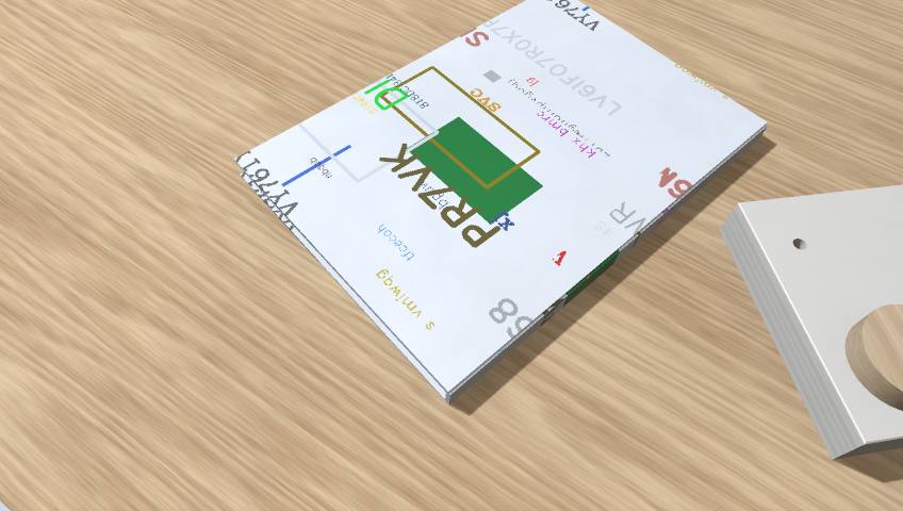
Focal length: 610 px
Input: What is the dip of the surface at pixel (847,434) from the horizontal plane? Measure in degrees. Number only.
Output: 90
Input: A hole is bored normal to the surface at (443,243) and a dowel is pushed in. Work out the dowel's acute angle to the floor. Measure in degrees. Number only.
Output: 90
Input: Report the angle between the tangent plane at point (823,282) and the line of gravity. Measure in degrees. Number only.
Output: 90
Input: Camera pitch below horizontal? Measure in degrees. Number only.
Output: 57
